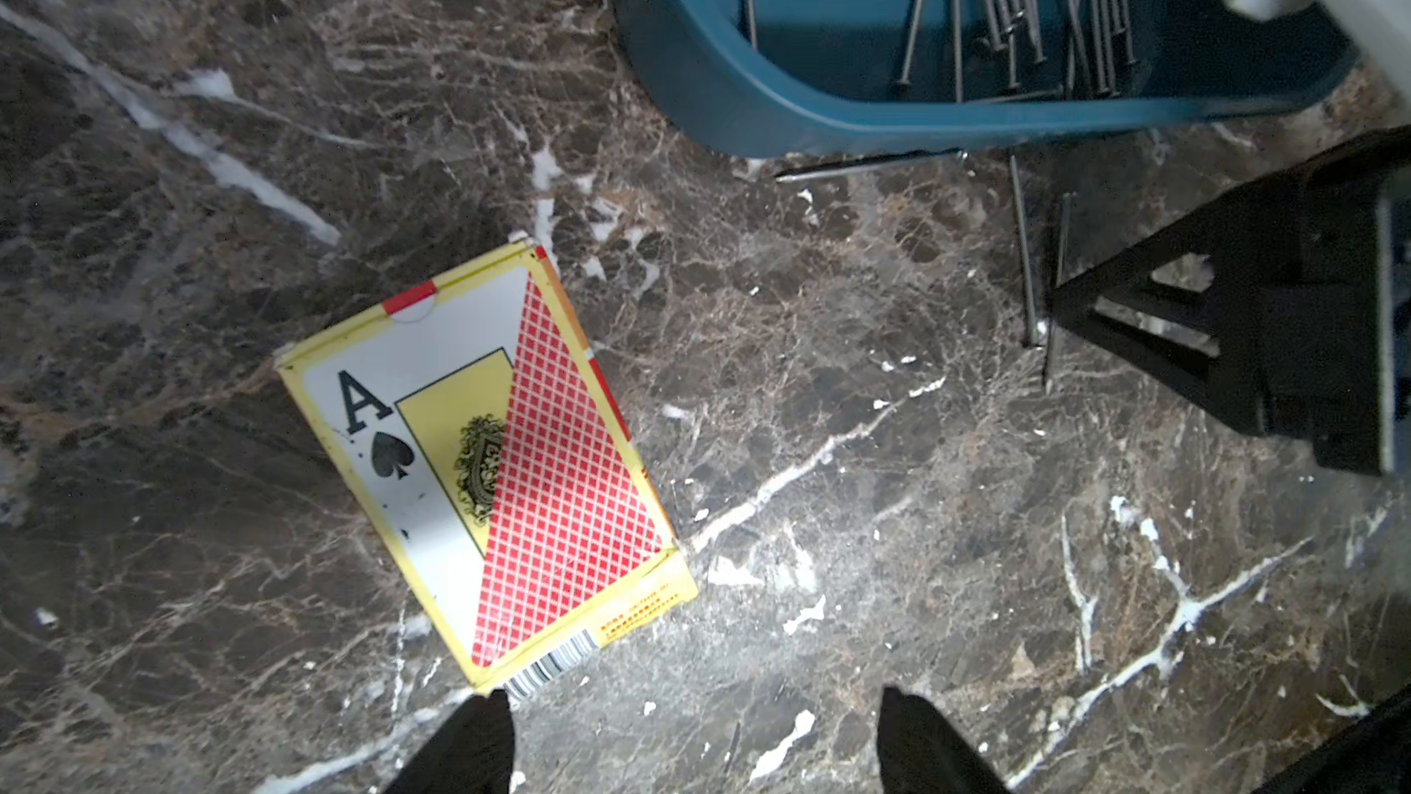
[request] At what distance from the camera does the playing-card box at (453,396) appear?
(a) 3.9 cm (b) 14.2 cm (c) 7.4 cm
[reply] (b) 14.2 cm
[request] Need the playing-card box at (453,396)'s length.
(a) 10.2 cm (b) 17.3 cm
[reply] (a) 10.2 cm
